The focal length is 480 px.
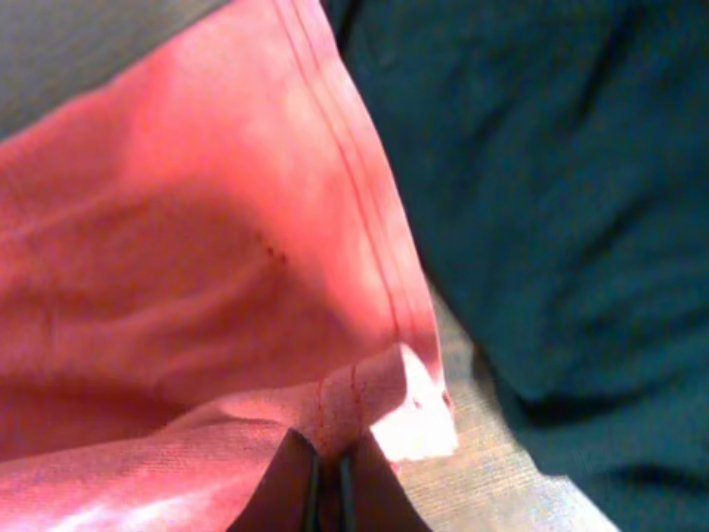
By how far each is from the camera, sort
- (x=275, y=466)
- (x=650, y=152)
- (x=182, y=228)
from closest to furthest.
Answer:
1. (x=275, y=466)
2. (x=650, y=152)
3. (x=182, y=228)

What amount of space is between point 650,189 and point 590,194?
0.69 inches

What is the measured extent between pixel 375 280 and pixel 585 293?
6.9cm

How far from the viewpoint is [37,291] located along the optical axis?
199mm

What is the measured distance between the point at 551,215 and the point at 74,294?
7.50 inches

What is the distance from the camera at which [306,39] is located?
178 mm

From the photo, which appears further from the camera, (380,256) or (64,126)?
(64,126)

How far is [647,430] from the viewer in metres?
0.15

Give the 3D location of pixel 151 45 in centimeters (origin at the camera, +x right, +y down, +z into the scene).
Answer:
(-8.6, -9.4, 19.7)

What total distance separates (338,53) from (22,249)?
0.518 feet

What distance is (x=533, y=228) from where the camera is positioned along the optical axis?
0.17 m

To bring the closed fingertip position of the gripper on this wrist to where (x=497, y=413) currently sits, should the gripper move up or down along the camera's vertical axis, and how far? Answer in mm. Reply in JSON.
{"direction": "down", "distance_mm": 20}

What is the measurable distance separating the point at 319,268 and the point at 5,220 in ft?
0.47

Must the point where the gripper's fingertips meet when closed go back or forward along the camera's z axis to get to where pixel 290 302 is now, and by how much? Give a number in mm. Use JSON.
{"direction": "forward", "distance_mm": 87}

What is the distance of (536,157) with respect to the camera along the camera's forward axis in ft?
0.55

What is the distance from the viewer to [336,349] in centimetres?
17.5

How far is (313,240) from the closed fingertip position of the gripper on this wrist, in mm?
96

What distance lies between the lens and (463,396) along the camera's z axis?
0.599 ft

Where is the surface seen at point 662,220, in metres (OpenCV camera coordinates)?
(0.098, -0.014, 0.157)

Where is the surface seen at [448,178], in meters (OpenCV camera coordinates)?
(0.033, -0.031, 0.174)

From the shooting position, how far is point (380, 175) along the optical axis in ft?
0.56

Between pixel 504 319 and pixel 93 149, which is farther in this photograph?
pixel 93 149

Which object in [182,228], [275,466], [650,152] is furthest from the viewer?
[182,228]

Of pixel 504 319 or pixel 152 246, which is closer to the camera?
pixel 504 319

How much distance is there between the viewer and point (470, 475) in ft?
0.60

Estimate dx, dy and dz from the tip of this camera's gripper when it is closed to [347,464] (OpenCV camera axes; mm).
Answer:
(4, -5, -24)
